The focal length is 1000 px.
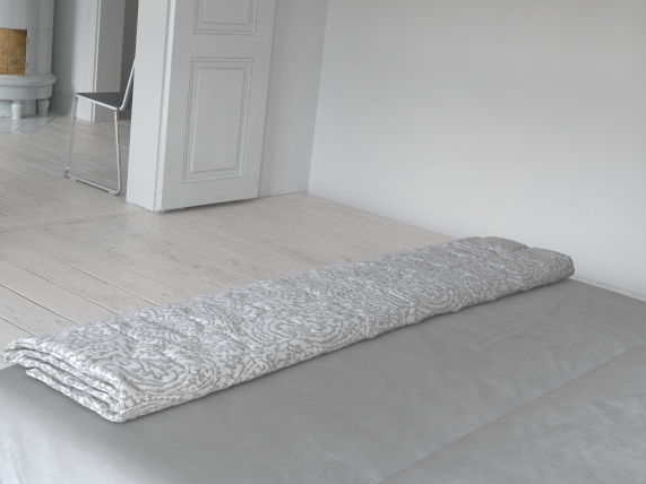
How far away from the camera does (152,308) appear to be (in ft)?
6.38

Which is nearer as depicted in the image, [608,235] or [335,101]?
[608,235]

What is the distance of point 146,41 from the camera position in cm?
482

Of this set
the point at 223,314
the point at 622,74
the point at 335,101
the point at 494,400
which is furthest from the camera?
the point at 335,101

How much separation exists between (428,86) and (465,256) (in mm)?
2790

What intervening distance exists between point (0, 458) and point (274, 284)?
0.69 metres

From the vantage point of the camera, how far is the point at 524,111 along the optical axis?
479cm

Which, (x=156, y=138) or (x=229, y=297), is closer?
(x=229, y=297)

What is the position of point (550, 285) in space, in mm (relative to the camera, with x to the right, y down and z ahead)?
(569, 108, 2514)

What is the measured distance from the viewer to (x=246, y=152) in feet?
17.2

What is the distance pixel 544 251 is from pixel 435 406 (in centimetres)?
102

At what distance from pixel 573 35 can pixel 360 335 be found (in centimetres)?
308

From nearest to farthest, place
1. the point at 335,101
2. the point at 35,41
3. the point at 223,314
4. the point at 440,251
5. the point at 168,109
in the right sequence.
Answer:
the point at 223,314, the point at 440,251, the point at 168,109, the point at 335,101, the point at 35,41

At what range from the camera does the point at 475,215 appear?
5.05m

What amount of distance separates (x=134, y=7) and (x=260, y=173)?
3.43m

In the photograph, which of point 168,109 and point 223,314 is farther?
point 168,109

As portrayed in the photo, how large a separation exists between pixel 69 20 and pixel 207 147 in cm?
281

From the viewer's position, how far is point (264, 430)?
1.57 m

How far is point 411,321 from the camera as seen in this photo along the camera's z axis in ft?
6.66

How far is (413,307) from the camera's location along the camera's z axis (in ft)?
6.72

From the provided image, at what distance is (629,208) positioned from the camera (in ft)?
14.8

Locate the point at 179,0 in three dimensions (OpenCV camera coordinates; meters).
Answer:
(-0.67, -1.13, 4.64)

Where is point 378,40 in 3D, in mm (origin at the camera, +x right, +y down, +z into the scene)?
(295, -1076, 5306)
